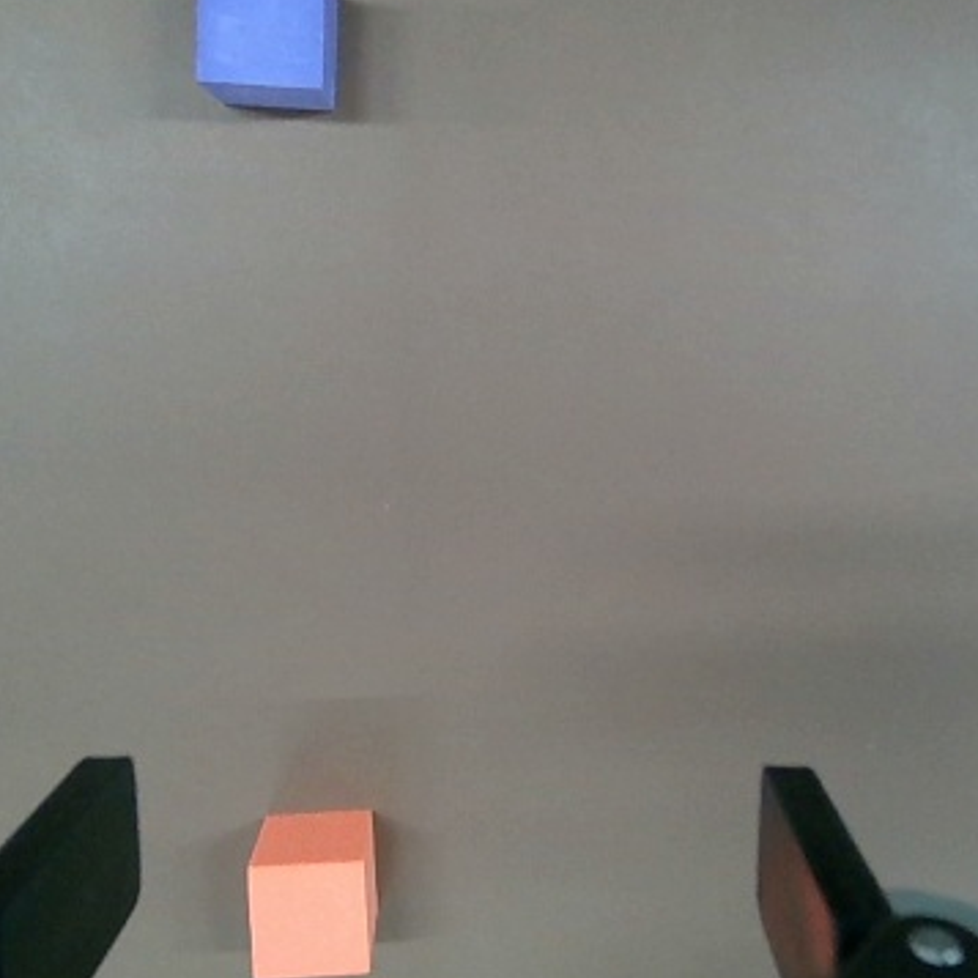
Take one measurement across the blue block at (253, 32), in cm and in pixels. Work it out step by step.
Physical size ≈ 6.3 cm
Endpoints: (198, 32), (335, 32)
Size in the image = 335 − 198 = 137 px
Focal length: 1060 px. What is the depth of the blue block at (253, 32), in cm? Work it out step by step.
Depth = focal length × physical size / size in the image = 1060 × 6.3 / 137 = 48.7 cm
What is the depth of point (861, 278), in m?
0.60
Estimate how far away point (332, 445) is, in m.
0.58
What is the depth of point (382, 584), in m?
0.59
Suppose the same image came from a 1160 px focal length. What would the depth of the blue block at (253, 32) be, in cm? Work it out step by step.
Depth = focal length × physical size / size in the image = 1160 × 6.3 / 137 = 53.3 cm
